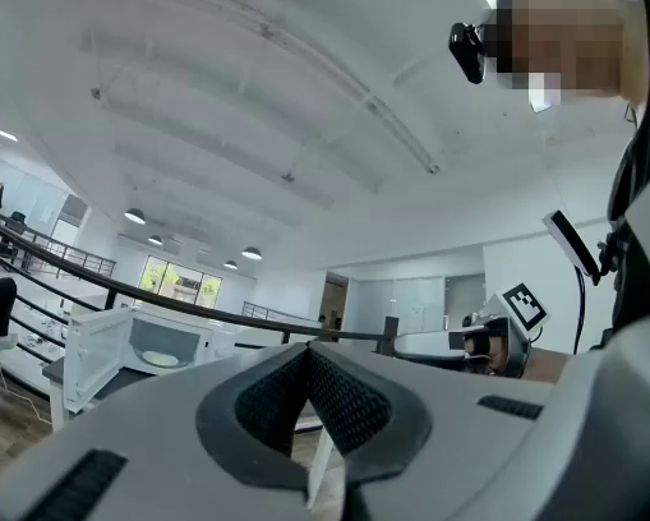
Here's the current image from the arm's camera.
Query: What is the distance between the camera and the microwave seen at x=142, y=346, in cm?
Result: 63.1 cm
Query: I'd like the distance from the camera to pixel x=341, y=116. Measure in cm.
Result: 234.2 cm
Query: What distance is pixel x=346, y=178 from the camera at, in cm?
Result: 366.4 cm
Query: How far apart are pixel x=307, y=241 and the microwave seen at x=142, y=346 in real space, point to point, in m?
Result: 4.592 m
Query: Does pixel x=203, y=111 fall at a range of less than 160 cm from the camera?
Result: No
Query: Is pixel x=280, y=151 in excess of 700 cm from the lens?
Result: No
